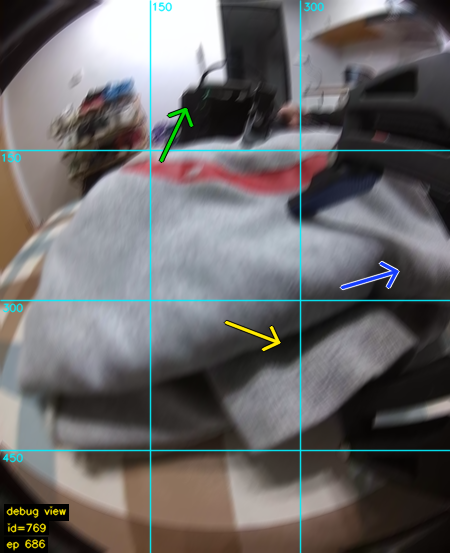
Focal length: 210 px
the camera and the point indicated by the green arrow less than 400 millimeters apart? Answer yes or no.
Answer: Yes.
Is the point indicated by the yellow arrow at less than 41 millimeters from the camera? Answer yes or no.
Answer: No.
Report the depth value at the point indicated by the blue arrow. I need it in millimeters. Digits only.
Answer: 84
